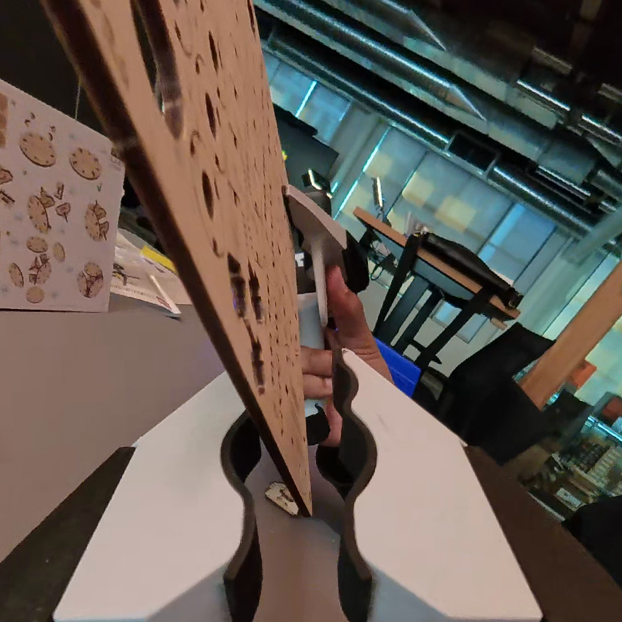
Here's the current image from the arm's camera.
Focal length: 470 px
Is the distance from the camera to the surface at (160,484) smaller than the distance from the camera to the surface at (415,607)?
no
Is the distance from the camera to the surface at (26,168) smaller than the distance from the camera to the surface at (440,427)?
no
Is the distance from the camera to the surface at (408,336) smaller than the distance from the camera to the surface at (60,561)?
no
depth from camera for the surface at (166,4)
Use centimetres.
The distance from the camera to the surface at (166,4) is 7.0 cm.
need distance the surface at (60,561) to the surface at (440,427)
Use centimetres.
The estimated distance from the surface at (440,427) to the surface at (60,561) is 7.5 cm.
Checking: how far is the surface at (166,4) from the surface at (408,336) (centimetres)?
Measured point to point, the surface at (166,4) and the surface at (408,336) are 273.4 cm apart.
